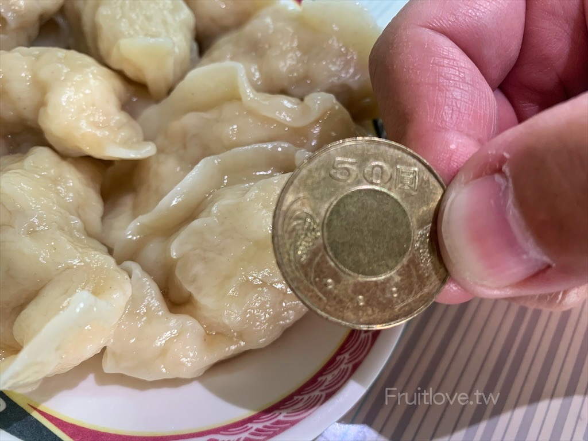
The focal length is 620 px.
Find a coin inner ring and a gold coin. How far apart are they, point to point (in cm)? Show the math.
Coin inner ring: at (367, 231), depth ≈ 9.0 cm
Gold coin: at (360, 232), depth ≈ 9.0 cm
Difference across the image ≈ 0.1 cm
Depth difference = 9.0 - 9.0 = 0.0 cm
Total distance = sqrt(difference across the image^2 + depth difference^2) = sqrt(0.1^2 + 0.0^2) = 0.1 cm
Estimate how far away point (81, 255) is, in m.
0.11
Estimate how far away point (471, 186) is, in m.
0.09
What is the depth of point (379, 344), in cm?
12.1
